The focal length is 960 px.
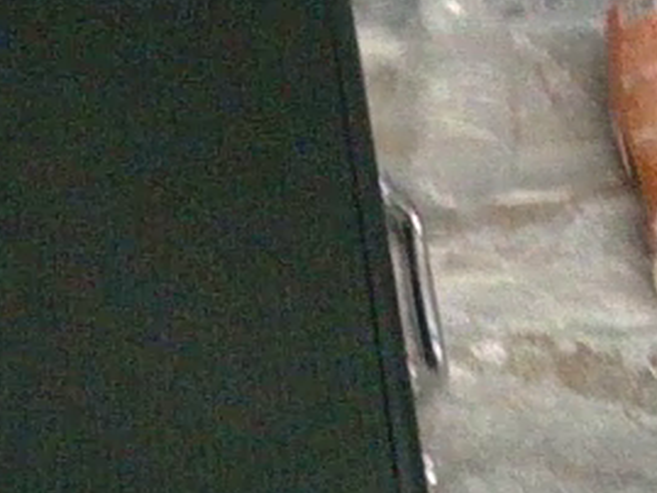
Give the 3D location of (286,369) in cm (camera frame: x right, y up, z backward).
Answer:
(-1.6, -4.8, -37.0)

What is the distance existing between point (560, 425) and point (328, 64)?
19.7 centimetres

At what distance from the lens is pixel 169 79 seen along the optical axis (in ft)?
1.409

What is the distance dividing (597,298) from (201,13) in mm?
237

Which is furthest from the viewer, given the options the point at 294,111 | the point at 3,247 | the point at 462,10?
the point at 462,10

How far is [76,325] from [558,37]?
35.0 cm

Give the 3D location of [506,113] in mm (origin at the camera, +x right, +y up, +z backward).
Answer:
(93, 69, -546)

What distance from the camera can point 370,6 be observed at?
22.44 inches

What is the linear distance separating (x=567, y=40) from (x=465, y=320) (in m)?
0.200

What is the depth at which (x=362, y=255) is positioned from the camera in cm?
40.6

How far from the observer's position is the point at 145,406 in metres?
0.349

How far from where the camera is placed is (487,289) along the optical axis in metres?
0.488

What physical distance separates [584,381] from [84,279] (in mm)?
245

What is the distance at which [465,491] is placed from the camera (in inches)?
16.90

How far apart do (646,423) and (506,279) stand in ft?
0.308

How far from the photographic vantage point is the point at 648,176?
50.8cm

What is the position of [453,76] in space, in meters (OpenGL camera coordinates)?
(0.065, 0.090, -0.553)

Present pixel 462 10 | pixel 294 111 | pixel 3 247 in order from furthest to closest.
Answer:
pixel 462 10 > pixel 294 111 > pixel 3 247

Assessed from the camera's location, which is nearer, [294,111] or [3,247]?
[3,247]

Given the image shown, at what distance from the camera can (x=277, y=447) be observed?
0.352 metres

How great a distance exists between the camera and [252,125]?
427 mm
